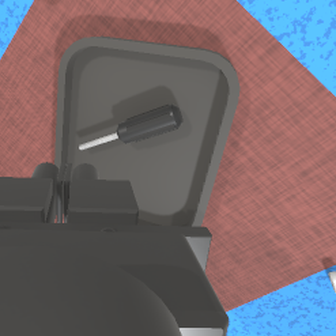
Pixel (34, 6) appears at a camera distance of 8.6 inches.
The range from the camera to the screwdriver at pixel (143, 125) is 8.9 inches.
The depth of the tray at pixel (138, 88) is 9.2 inches.
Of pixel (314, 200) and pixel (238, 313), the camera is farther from pixel (238, 313).
